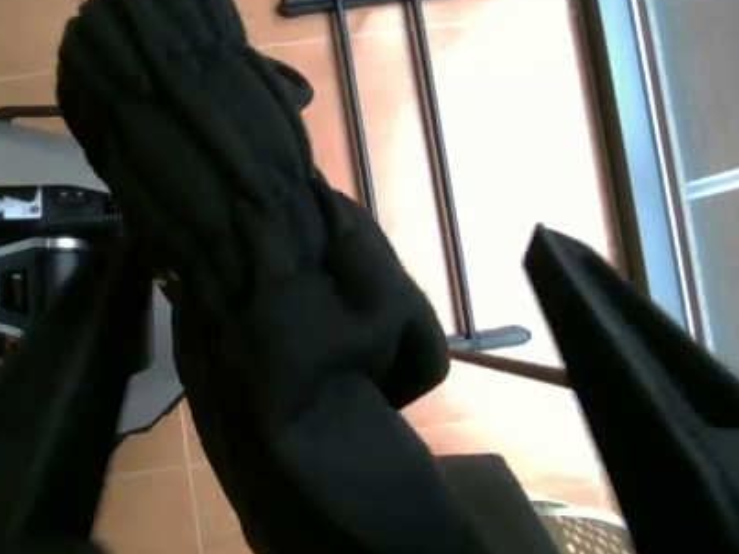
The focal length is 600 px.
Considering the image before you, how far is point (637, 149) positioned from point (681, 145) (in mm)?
81

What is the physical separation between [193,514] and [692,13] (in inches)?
55.37

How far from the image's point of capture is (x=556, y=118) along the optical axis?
4.339 feet

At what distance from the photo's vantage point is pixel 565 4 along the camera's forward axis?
1332mm

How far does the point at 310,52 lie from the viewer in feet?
4.053

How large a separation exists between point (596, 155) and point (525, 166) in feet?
0.535

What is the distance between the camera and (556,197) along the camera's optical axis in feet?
4.322

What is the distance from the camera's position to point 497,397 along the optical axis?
127.5cm

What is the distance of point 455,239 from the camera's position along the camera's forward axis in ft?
4.176

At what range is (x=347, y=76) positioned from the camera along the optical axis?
4.104 ft

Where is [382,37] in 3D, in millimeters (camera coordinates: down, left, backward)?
(-505, -24, -1259)

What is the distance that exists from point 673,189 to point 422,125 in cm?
53.9

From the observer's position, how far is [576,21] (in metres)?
1.337

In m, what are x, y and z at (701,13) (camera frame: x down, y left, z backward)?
(-0.507, -0.632, -1.215)

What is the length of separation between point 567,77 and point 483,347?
23.94 inches

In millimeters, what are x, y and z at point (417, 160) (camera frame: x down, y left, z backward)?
(-245, -96, -1267)

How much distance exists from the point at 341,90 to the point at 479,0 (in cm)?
35.5

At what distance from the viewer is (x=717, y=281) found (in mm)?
1287
